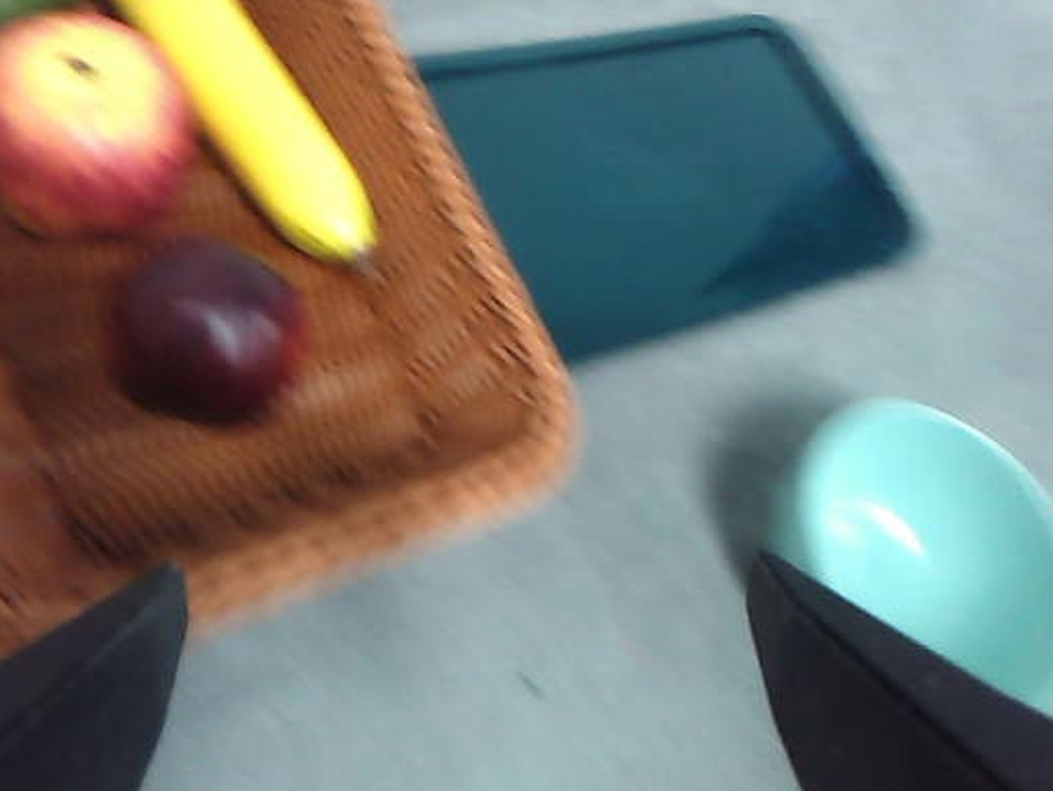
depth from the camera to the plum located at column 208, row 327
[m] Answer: 0.282 metres.
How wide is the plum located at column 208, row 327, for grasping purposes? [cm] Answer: My estimate is 5.7 centimetres.
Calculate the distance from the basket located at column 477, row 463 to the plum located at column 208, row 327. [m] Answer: The distance is about 0.095 metres.
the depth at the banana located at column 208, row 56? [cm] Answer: Maybe 34.1 centimetres.
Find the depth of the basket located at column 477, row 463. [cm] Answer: Depth: 30.2 centimetres.
